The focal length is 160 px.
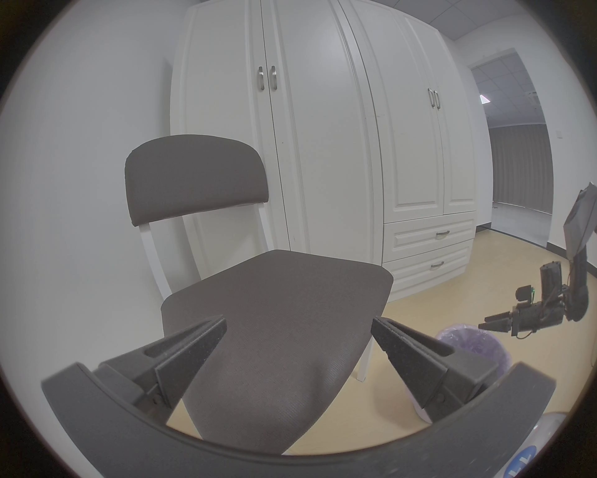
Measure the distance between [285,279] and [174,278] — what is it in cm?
71.9

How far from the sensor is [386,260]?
68.1cm

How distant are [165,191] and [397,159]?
0.788 meters

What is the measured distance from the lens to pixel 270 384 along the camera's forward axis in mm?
124

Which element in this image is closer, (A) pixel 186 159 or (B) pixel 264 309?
(B) pixel 264 309

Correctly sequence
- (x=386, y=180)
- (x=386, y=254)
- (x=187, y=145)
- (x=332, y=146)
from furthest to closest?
(x=386, y=254) → (x=386, y=180) → (x=332, y=146) → (x=187, y=145)

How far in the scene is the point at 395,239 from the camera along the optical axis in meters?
0.655

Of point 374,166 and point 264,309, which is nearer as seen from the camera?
point 264,309

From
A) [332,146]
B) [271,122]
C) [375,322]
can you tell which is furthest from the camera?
[332,146]

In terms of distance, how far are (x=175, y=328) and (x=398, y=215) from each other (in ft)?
2.624

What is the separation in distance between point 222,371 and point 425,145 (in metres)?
0.974

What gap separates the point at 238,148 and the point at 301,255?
0.365 metres

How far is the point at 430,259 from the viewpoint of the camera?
28.06 inches

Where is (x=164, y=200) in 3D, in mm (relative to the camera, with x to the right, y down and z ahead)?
(-289, -85, 283)

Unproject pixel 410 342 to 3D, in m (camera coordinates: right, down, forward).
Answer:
(0.052, 0.048, 0.057)

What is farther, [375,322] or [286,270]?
[286,270]

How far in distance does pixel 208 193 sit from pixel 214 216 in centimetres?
21.1

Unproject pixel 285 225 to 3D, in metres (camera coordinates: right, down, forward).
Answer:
(-0.046, -0.053, 0.590)

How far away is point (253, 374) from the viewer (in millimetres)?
134

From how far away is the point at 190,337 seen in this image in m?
0.060

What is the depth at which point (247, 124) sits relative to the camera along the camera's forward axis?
47.3 cm

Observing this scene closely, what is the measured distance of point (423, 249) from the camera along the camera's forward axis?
0.687 m

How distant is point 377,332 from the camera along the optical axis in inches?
3.34
